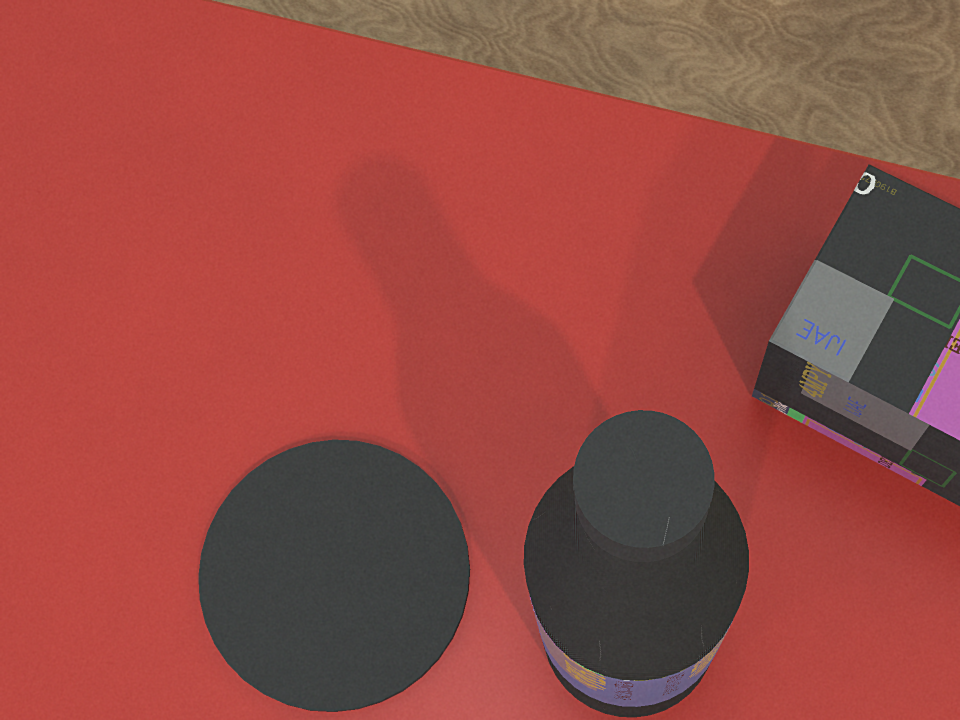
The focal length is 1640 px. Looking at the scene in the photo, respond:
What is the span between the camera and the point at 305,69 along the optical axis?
641 mm

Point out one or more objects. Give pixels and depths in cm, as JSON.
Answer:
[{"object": "bottle", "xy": [635, 566], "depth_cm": 36.7}]

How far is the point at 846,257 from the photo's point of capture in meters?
0.53

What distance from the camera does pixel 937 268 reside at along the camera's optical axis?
0.53m

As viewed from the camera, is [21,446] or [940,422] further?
[21,446]

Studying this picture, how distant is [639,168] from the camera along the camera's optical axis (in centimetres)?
61.8

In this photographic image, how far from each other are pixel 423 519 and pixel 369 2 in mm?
774

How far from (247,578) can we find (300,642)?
1.18 inches

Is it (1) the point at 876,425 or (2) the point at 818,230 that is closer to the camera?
(1) the point at 876,425

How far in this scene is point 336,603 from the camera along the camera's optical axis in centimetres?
57.4

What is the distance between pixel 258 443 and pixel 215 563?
0.05 m

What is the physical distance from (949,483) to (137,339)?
297mm

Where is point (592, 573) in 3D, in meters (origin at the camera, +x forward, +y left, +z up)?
(0.396, -0.027, -0.052)

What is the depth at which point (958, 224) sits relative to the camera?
0.53 metres

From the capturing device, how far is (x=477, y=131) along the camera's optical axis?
62.8cm

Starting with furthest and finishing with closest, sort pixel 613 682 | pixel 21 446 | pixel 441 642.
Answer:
pixel 21 446 → pixel 441 642 → pixel 613 682

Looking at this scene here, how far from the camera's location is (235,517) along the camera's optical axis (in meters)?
0.59

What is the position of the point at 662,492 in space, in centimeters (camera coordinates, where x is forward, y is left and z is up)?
(34.6, -3.9, -2.8)
